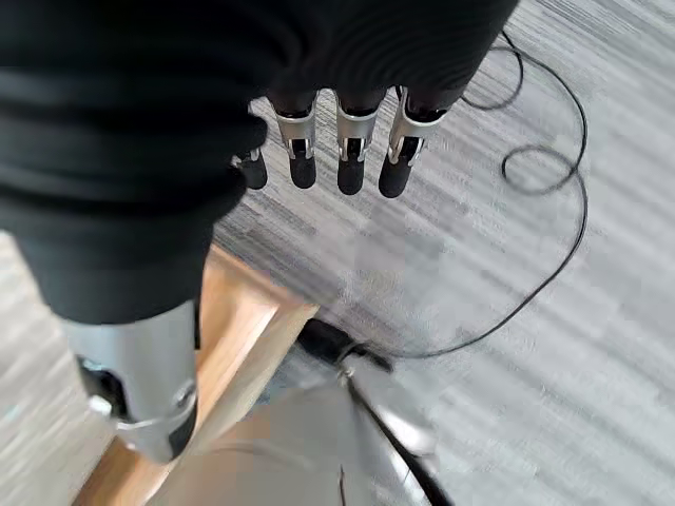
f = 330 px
(1) Find the distance between the spot at pixel <556, 235> and the camera. Give it in centimetres.
Solution: 61.2
(2) Using depth, how far is the spot at pixel <293, 201> from the spot at pixel <659, 110>? Give it in centimetres.
Solution: 70.8
(3) camera to the spot at pixel <280, 72> distance pls
Give it in centimetres.
Solution: 6.6
(4) Please compute the straight-line distance between the spot at pixel <556, 235> and the spot at pixel <280, 72>. Give it in centimetres.
Solution: 70.0
(5) In this photo, does the spot at pixel <293, 201> lie less than 30 cm from the point the shot was taken from? (yes/no)
Solution: No
(6) Find the real distance, not the image one, between the spot at pixel <441, 448> and the spot at pixel <539, 240>. Give it in centimetres.
Solution: 41.2
